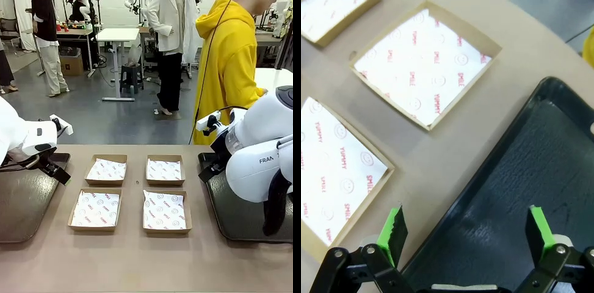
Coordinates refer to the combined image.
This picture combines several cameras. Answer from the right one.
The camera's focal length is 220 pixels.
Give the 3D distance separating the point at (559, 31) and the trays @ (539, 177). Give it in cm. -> approximately 112.0 cm
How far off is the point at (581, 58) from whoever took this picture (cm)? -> approximately 30.3 cm
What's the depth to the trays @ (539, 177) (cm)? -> approximately 25.6 cm
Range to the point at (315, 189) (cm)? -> approximately 23.4 cm
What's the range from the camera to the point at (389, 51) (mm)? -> approximately 272 mm
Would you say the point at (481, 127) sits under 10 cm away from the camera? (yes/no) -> no
